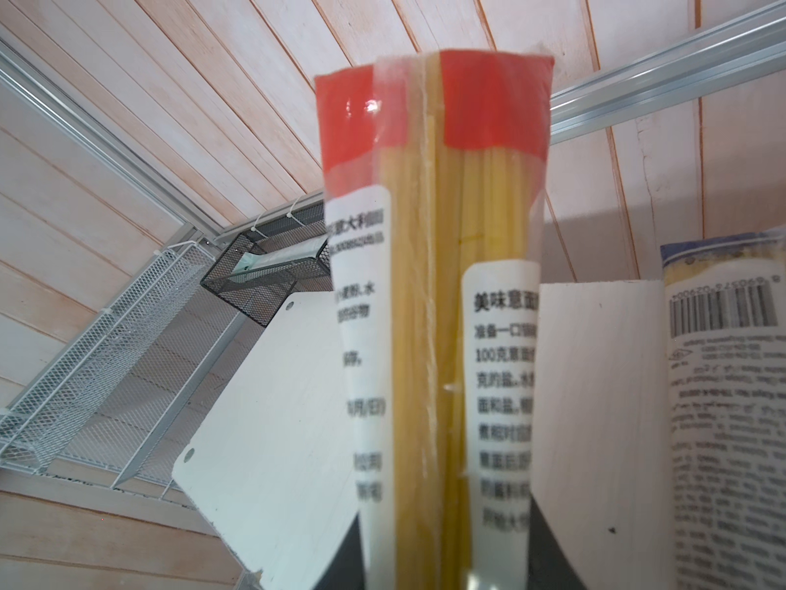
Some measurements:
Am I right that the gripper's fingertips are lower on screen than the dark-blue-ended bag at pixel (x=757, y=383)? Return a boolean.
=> True
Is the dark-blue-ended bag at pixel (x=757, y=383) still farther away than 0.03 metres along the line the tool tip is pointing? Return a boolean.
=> False
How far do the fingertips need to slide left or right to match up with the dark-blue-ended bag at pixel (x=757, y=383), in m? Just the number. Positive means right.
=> 0.101
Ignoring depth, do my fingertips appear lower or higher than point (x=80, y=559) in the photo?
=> Higher
